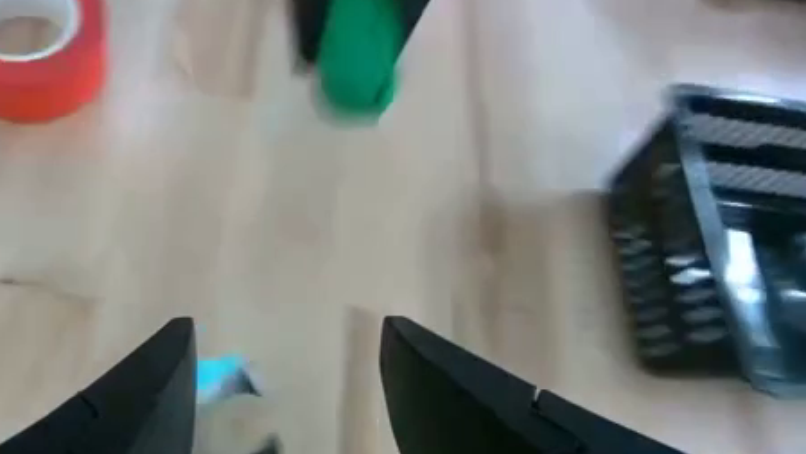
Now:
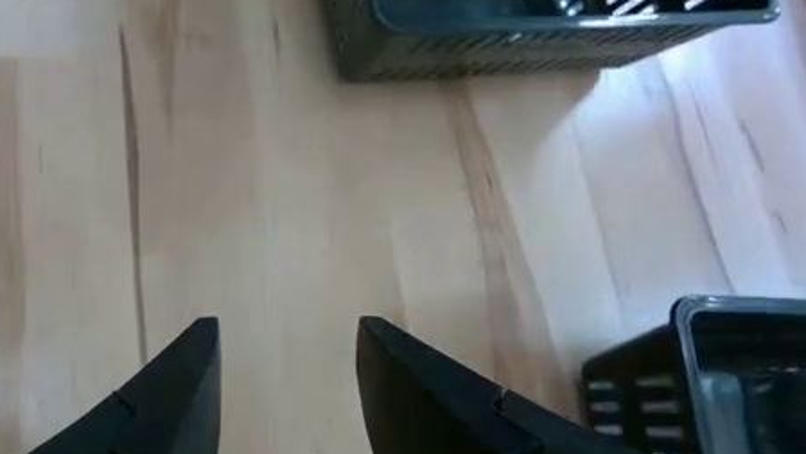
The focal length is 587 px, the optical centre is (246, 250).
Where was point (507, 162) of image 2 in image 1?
out of view
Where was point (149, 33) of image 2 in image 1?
[480, 301]
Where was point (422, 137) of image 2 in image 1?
[713, 438]
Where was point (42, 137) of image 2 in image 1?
hidden
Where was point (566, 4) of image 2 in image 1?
out of view
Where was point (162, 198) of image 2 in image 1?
out of view
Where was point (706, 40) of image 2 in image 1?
out of view
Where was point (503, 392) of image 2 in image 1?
on the gripper
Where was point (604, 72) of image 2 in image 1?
out of view
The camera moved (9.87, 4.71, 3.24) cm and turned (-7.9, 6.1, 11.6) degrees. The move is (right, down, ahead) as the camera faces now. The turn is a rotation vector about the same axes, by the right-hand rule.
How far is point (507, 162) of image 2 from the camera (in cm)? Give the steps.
Match in image 1: out of view, so can't triangulate
Depth ≈ 22.1 cm
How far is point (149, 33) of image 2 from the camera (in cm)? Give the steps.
Match in image 1: (480, 301)
Lens distortion: small
Corrected for the turn = (480, 301) rotated by (7.9, -6.1, -11.6) degrees = (408, 180)
Parallax in x = 408 − 149 = 259 px
Pixels from centre = 408 − 246 = 162 px
Depth = (focal length × move right − pixels from centre × move ahead) ÷ parallax = (587 × 9.87 − 162 × 3.24) ÷ 259 = (5793.69 − 524.88) ÷ 259 = 5268.81 ÷ 259 = 20.3 cm
